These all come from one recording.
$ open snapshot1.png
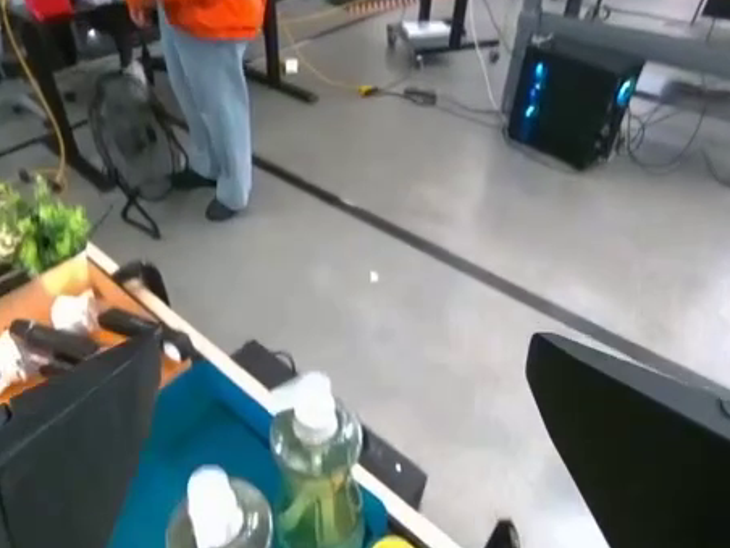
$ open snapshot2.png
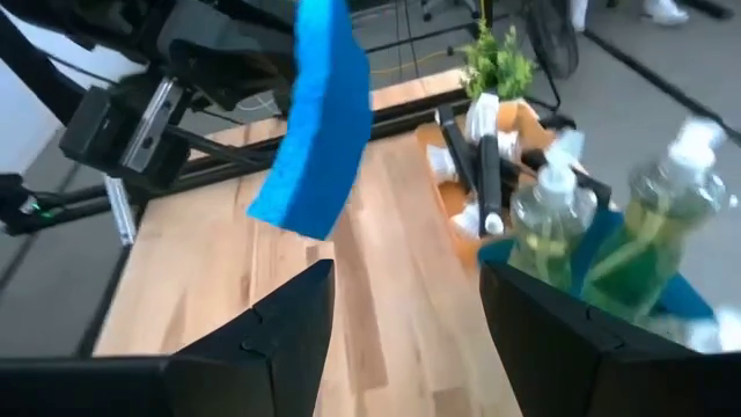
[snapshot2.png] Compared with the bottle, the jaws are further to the left in the image.
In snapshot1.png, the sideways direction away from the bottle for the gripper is right.
